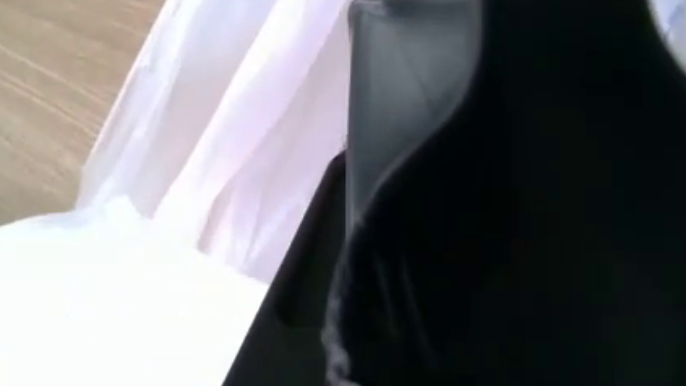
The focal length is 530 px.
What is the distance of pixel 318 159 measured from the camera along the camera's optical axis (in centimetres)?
25.7

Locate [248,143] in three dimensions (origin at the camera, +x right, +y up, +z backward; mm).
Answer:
(-39, 21, -230)

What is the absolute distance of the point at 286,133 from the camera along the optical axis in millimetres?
243

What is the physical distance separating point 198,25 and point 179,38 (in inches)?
0.43

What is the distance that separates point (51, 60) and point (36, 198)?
0.096 m

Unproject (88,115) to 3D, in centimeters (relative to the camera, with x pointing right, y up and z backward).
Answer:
(-16.4, 5.0, -36.2)

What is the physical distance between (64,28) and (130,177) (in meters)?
0.214

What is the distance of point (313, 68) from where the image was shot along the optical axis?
22.9 cm

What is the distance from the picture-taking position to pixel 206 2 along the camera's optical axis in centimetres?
21.1

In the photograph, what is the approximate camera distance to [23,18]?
406 millimetres

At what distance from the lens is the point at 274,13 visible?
0.204 metres

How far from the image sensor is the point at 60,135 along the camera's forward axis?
0.371 m

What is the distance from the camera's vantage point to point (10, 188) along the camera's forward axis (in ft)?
1.265

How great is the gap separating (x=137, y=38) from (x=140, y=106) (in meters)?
0.150

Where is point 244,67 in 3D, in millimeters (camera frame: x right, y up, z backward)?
(-37, 48, -208)

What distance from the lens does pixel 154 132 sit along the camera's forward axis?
22.3 cm
